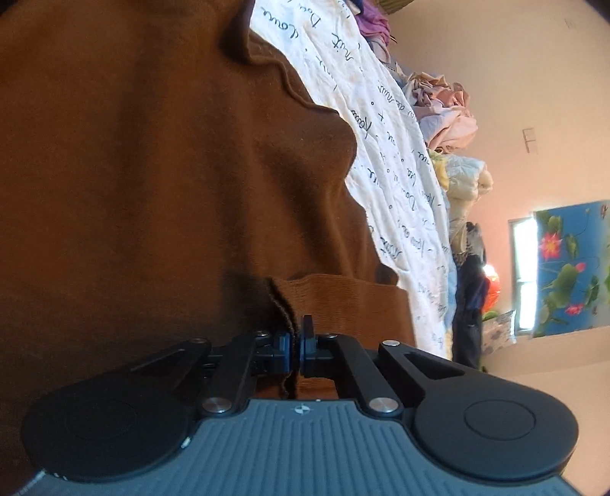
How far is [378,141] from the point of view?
0.34 m

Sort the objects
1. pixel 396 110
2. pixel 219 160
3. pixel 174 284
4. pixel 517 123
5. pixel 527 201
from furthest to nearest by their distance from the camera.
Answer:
pixel 527 201 > pixel 517 123 > pixel 396 110 > pixel 219 160 > pixel 174 284

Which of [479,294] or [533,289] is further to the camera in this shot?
[533,289]

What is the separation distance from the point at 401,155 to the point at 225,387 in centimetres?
44.6

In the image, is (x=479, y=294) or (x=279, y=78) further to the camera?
(x=479, y=294)

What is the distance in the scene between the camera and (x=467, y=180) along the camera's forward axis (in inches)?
26.72

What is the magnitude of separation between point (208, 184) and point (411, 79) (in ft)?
3.26

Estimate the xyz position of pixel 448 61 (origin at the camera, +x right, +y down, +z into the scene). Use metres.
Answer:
(0.978, -1.297, 1.376)

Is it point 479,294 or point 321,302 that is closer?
point 321,302

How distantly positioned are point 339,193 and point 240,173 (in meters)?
0.10

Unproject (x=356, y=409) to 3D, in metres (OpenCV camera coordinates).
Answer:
(0.013, 0.037, 0.061)

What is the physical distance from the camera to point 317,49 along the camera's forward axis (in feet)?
0.78

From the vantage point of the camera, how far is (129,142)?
92mm

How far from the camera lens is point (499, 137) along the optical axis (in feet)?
4.79

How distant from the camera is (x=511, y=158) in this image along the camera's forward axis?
1479 millimetres

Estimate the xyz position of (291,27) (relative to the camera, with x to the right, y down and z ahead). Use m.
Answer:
(-0.009, -0.211, 0.201)

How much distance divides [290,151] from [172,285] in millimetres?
112

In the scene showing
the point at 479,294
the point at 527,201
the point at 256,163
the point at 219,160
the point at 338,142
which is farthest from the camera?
the point at 527,201

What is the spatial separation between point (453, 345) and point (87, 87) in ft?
3.82

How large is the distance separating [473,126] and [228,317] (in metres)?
1.02

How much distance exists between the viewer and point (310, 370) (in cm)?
10.1

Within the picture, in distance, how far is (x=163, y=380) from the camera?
67 mm

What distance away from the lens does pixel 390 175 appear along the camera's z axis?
369 millimetres
